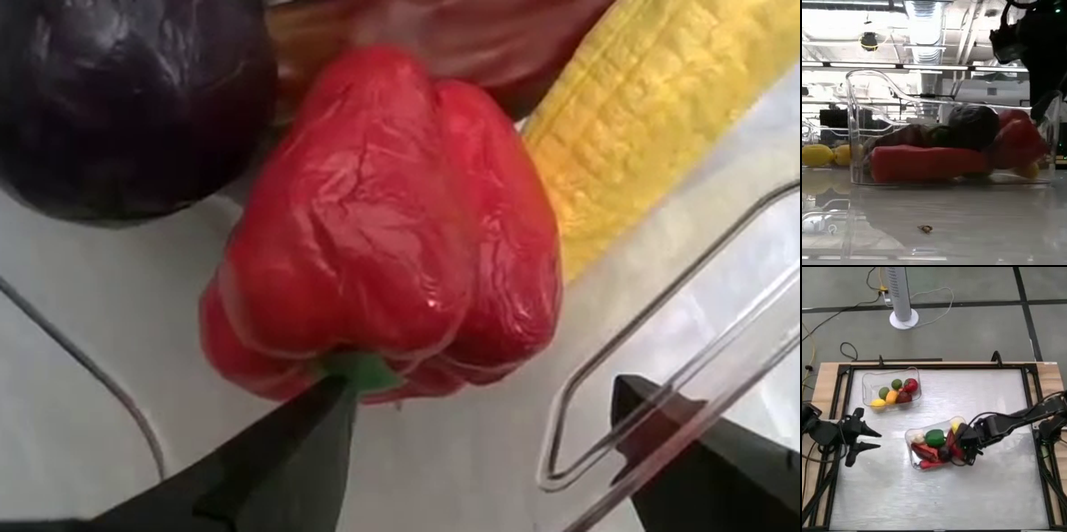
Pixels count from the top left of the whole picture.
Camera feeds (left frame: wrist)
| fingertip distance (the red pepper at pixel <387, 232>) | 0.037 meters |
